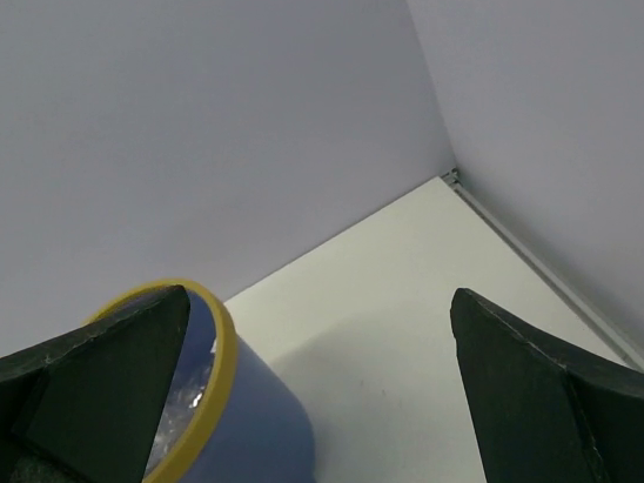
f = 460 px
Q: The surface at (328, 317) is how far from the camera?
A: 0.738 meters
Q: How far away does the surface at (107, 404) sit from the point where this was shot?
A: 0.101 meters
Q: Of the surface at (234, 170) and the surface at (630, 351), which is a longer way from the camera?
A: the surface at (234, 170)
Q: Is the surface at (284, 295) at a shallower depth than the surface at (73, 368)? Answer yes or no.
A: no
